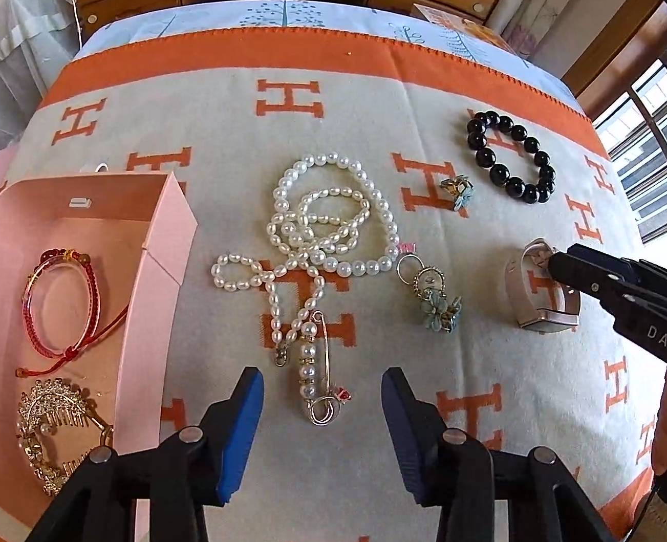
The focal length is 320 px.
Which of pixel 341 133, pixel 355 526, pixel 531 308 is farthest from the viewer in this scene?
pixel 341 133

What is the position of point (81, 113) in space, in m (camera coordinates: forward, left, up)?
(0.172, 0.201, 0.136)

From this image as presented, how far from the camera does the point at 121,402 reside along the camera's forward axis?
0.087 m

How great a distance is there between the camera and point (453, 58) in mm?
259

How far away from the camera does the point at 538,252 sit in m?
0.183

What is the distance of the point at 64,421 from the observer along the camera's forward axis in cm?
10.8

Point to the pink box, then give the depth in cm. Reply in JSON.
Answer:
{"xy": [64, 267], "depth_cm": 13.4}

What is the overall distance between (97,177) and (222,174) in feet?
0.248

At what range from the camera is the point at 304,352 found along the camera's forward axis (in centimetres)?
14.7

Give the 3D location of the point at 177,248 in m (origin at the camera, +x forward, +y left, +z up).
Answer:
(0.135, 0.073, 0.012)

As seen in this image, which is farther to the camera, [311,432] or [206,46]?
[206,46]

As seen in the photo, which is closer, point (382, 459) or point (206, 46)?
point (382, 459)

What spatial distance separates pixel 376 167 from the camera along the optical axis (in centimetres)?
19.0

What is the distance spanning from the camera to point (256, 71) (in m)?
0.205

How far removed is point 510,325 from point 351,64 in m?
0.231

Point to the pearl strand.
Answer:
(320, 226)

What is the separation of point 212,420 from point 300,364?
0.069 metres

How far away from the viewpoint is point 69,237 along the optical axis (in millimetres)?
139

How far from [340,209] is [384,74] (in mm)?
145
